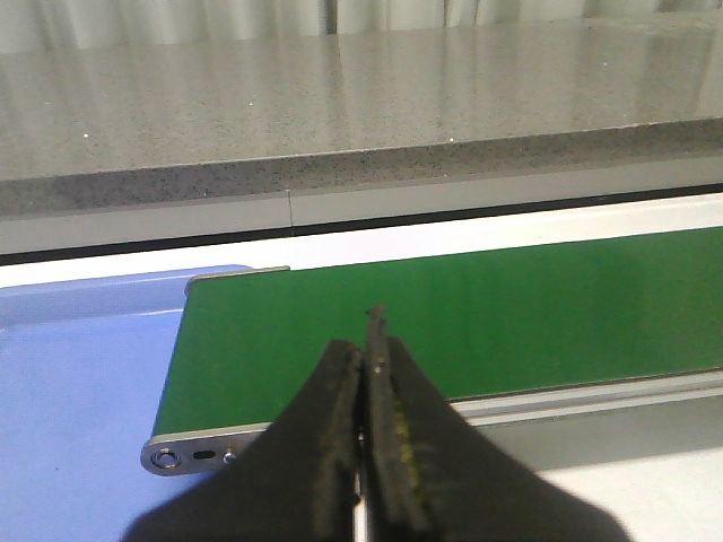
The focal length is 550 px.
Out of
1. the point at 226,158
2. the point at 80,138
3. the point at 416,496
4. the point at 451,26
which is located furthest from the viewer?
the point at 451,26

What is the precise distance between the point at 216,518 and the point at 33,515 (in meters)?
0.351

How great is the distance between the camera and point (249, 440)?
30.5 centimetres

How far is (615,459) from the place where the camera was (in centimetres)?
35.8

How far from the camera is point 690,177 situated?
65.5 centimetres

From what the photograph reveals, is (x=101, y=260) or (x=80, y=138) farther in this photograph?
(x=80, y=138)

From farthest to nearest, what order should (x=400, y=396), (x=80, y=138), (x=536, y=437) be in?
(x=80, y=138)
(x=536, y=437)
(x=400, y=396)

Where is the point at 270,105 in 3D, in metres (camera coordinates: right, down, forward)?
(-0.119, -0.181, 0.716)

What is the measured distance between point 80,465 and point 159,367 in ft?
0.299

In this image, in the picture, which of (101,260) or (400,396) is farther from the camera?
(101,260)

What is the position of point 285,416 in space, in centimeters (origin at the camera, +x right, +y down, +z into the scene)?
(-1.2, 2.6, 8.6)

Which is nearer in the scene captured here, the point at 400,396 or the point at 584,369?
the point at 400,396

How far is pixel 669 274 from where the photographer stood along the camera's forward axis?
403mm

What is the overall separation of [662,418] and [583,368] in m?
0.107

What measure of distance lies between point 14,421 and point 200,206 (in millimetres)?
264

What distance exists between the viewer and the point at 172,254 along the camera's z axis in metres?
0.592

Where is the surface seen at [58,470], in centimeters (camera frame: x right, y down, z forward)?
(-19.6, 14.4, 35.9)

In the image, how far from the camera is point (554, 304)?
1.247 ft

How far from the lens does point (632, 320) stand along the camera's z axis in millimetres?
362

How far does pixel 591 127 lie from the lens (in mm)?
602

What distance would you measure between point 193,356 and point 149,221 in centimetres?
27.8

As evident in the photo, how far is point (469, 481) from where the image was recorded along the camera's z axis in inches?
2.64

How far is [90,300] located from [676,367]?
0.450 m
